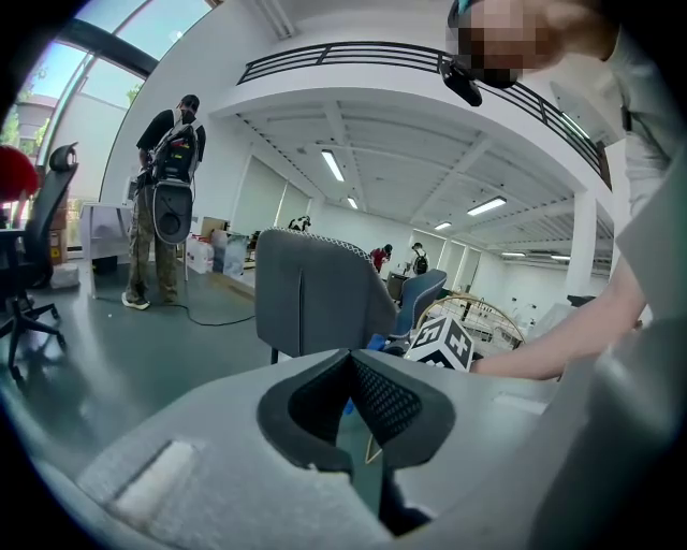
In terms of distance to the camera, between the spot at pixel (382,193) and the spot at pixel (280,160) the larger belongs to the spot at pixel (382,193).
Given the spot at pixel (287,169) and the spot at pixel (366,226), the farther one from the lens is the spot at pixel (366,226).
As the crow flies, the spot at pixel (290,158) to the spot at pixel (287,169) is 0.43 metres.
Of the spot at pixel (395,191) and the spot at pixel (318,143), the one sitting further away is the spot at pixel (395,191).
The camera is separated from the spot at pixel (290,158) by 3.45 metres.
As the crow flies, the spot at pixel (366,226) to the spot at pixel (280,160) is 3.18 metres.
